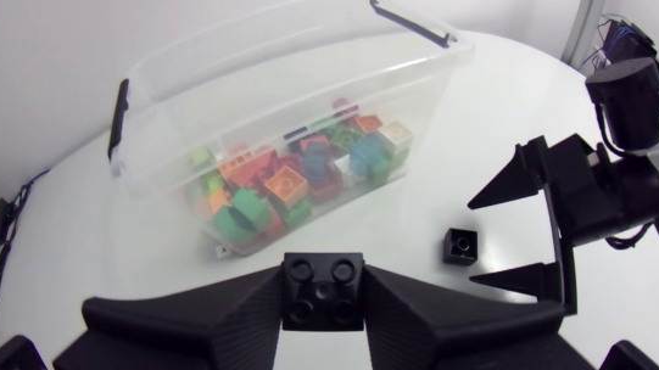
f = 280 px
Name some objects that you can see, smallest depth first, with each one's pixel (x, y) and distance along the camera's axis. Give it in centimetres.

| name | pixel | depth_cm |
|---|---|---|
| green toy brick | [200, 157] | 13.3 |
| clear plastic bin | [263, 123] | 13.9 |
| green toy brick | [214, 181] | 16.8 |
| orange toy brick | [217, 200] | 18.5 |
| green toy brick | [342, 138] | 19.9 |
| orange toy brick | [368, 124] | 20.2 |
| blue toy brick | [314, 167] | 21.4 |
| orange toy brick | [286, 185] | 21.4 |
| green toy brick | [225, 222] | 21.5 |
| green toy brick | [255, 208] | 21.8 |
| white toy brick | [397, 138] | 24.4 |
| white toy brick | [350, 178] | 26.0 |
| green toy brick | [300, 212] | 26.5 |
| green toy brick | [380, 171] | 28.2 |

